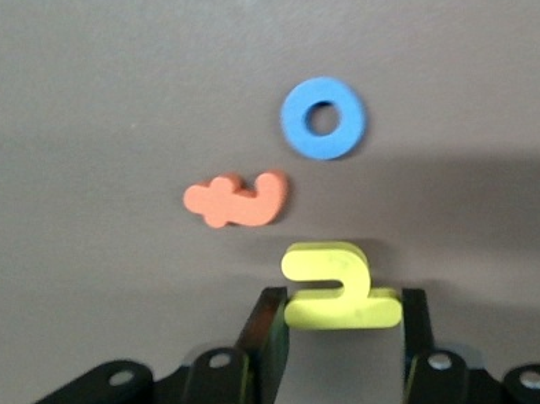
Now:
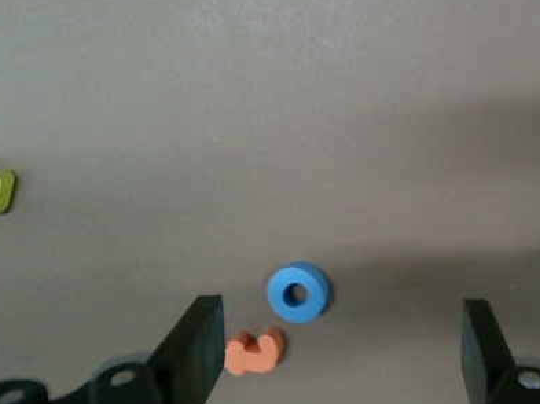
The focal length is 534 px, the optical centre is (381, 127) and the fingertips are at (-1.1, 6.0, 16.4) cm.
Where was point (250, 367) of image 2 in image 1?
[238, 217]
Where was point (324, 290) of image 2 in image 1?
[362, 115]
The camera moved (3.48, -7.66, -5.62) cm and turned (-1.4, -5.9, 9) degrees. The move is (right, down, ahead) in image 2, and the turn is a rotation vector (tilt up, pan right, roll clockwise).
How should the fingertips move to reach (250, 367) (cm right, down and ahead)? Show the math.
Match in image 1: (238, 217)
Lens distortion: small
Without the rotation = (238, 217) rotated by (1.4, 5.9, -9) degrees = (310, 218)
Disparity in y = 218 - 367 = -149 px
Pixels from centre = 218 - 127 = 91 px
Depth = (focal length · move down - pixels from centre · move ahead) / disparity = (534 · (-7.66) - 91 · (-5.62)) / (-149) = (-4090.44 - (-511.42)) / (-149) = -3579.02 / (-149) = 24.0 cm
Right of the camera = (x - centre x) · depth / focal length = (250 - 381) · 24.0 / 534 = -5.9 cm
Down from the camera = (y - centre y) · depth / focal length = (367 - 127) · 24.0 / 534 = 10.8 cm
From the fingertips = (right, down, depth) - fingertips = (-5.9, 10.8, 24.0) - (-1.1, 6.0, 16.4) = (-4.8, 4.8, 7.6) cm
Between the fingers? no
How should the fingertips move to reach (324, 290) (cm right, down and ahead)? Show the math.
Match in image 1: (362, 115)
Lens distortion: small
Without the rotation = (362, 115) rotated by (1.4, 5.9, -9) degrees = (414, 101)
Disparity in y = 101 - 290 = -189 px
Pixels from centre = 101 - 127 = -26 px
Depth = (focal length · move down - pixels from centre · move ahead) / disparity = (534 · (-7.66) - (-26) · (-5.62)) / (-189) = (-4090.44 - 146.12) / (-189) = -4236.56 / (-189) = 22.4 cm
Right of the camera = (x - centre x) · depth / focal length = (324 - 381) · 22.4 / 534 = -2.4 cm
Down from the camera = (y - centre y) · depth / focal length = (290 - 127) · 22.4 / 534 = 6.8 cm
From the fingertips = (right, down, depth) - fingertips = (-2.4, 6.8, 22.4) - (-1.1, 6.0, 16.4) = (-1.3, 0.8, 6.0) cm
Between the fingers? no
